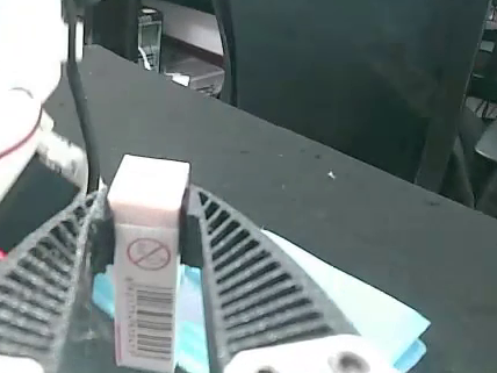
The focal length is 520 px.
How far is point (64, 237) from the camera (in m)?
0.107
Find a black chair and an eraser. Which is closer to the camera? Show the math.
Black chair: pixel (347, 61), depth ≈ 70.9 cm
Eraser: pixel (148, 280), depth ≈ 13.3 cm
Depths: 13.3 < 70.9
Answer: eraser
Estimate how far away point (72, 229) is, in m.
0.110
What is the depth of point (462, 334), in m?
0.323
